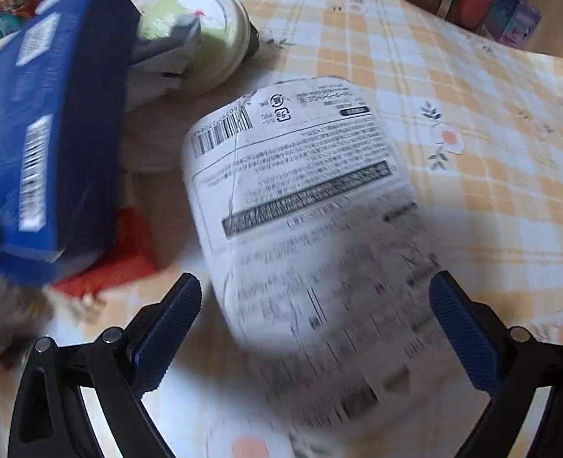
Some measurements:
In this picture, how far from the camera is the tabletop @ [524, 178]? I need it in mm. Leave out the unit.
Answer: 170
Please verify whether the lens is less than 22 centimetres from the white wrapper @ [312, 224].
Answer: yes
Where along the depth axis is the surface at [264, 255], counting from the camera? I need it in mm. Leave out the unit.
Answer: 120
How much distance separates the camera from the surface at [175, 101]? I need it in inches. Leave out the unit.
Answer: 6.6
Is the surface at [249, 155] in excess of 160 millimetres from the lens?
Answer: no
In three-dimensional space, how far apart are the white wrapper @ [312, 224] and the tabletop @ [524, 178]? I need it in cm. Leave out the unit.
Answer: 19.6
